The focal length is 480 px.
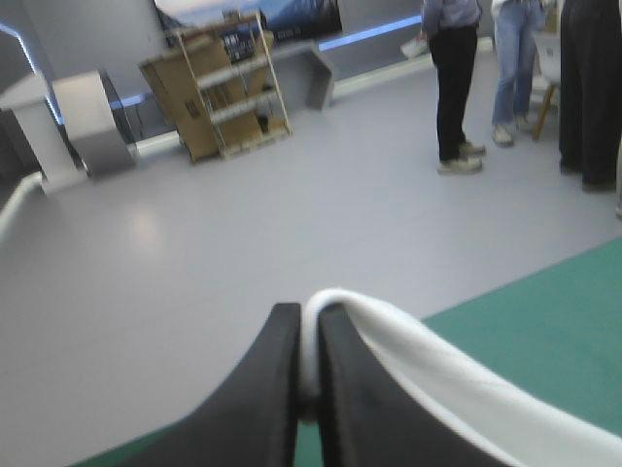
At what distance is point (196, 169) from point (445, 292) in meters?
2.753

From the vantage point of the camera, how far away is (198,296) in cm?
224.8

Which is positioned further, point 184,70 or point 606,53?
point 184,70

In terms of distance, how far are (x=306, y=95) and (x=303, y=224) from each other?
2.838 meters

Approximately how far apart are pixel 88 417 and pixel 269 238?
4.011ft

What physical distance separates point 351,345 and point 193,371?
1.829 meters

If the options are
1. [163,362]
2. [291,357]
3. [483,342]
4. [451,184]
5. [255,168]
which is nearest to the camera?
[291,357]

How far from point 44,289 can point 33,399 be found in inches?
38.29

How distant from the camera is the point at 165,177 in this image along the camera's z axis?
409.1cm

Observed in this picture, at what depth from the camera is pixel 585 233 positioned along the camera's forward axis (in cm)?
201.4

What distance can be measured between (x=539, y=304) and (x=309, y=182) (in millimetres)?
2507

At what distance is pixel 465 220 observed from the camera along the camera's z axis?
234.0 centimetres

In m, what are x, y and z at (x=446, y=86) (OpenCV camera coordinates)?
(0.782, -0.694, 2.712)

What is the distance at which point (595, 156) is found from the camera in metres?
2.245

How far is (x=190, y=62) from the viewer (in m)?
4.069

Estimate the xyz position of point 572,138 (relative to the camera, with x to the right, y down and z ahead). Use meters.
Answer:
(1.343, -0.359, 2.455)

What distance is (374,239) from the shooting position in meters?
2.359

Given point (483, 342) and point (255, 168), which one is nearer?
point (483, 342)

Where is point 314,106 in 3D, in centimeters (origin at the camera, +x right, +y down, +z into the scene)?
(7.7, -109.6, 510.6)

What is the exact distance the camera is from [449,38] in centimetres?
254.0

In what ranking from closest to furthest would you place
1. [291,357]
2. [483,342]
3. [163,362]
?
[291,357] → [483,342] → [163,362]

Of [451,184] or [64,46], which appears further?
[64,46]

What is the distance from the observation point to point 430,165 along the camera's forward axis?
3.049m
